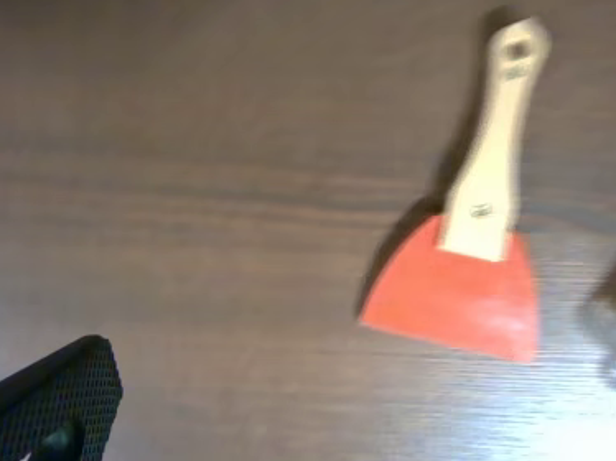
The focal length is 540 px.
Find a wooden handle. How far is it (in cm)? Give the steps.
Position in the image: (483, 195)
Endpoints: (471, 256), (523, 20)
Size in the image = √((523 - 471)² + (256 - 20)²) = 242 px
Actual size ≈ 13.0 cm
Depth = focal length × actual size / size in the image = 540 × 13.0 / 242 = 29.0 cm
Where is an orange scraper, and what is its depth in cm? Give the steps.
Position in the image: (450, 295)
Endpoints: (446, 345), (519, 22)
Size in the image = √((519 - 446)² + (345 - 22)²) = 331 px
Actual size ≈ 18.1 cm
Depth = focal length × actual size / size in the image = 540 × 18.1 / 331 = 29.5 cm
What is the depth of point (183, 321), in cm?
30.2
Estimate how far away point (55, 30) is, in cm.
30.5
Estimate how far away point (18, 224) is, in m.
0.303
